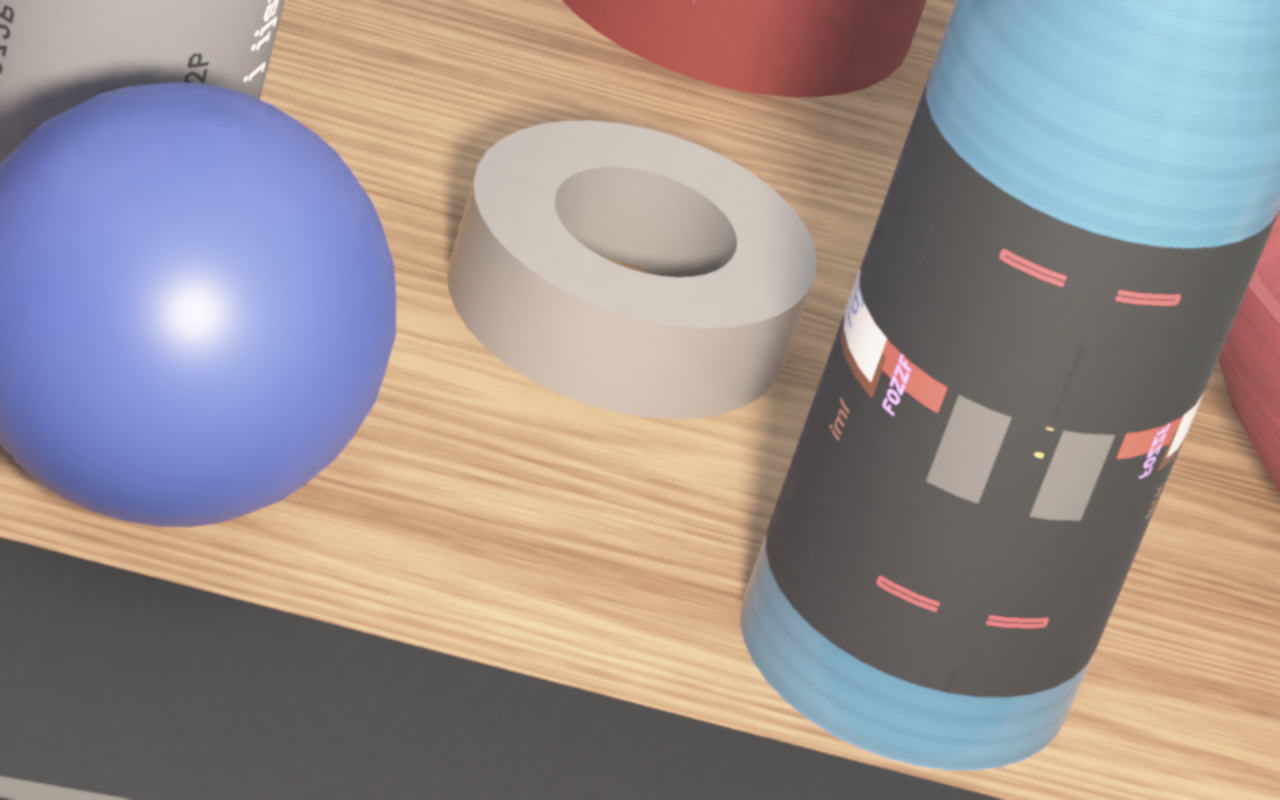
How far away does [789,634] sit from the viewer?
66.8 centimetres

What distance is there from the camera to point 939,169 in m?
0.623

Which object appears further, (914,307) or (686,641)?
(686,641)

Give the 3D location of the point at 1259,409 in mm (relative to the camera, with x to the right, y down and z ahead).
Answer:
(101, 2, 708)

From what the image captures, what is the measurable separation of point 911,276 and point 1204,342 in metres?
0.044

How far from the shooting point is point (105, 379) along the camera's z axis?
0.624 metres

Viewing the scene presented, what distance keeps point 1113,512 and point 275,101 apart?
19.8 centimetres

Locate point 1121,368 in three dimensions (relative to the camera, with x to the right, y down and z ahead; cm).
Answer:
(6.9, -0.5, 62.6)

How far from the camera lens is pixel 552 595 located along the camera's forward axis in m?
0.678

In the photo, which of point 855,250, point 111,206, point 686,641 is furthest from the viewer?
point 855,250

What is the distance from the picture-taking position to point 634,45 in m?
0.818

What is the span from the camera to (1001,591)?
0.648m

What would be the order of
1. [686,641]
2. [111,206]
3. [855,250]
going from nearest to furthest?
[111,206] < [686,641] < [855,250]

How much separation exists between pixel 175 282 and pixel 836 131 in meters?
0.222

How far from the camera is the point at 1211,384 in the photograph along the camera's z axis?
77.9 centimetres

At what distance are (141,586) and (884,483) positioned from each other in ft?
0.368

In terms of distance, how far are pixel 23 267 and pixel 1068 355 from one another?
151 millimetres

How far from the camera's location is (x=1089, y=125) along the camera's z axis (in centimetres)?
60.3

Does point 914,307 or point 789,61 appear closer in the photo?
point 914,307

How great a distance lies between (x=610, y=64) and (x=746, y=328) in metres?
0.110

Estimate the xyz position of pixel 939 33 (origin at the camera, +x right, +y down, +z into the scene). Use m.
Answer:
(0.059, -0.072, 0.857)

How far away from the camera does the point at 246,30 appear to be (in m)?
0.684

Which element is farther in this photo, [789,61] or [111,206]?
[789,61]
